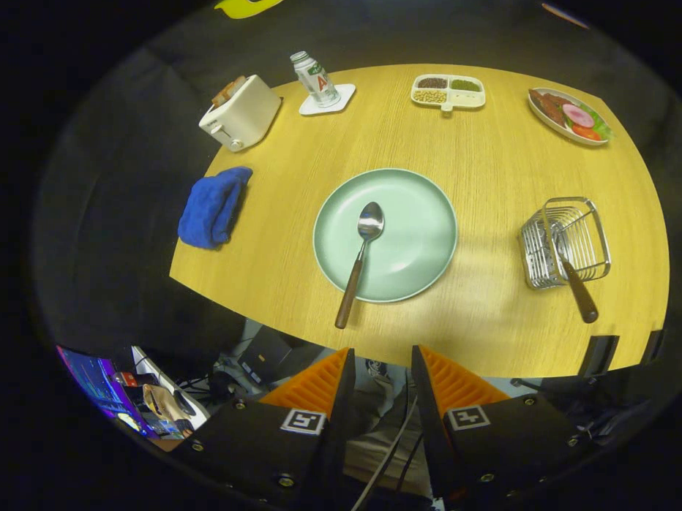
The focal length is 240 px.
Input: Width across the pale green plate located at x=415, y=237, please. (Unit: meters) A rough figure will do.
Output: Best guess: 0.21 m.
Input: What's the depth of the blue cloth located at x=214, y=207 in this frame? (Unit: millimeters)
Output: I'd estimate 392 mm.
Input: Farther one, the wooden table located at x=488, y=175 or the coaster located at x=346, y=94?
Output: The coaster is farther.
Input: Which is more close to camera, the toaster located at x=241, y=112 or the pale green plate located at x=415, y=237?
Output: The pale green plate is in front.
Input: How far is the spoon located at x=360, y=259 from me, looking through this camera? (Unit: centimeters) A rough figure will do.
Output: Approximately 33 cm.
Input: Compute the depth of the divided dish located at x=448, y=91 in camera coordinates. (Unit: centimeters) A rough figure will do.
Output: 38 cm or so.
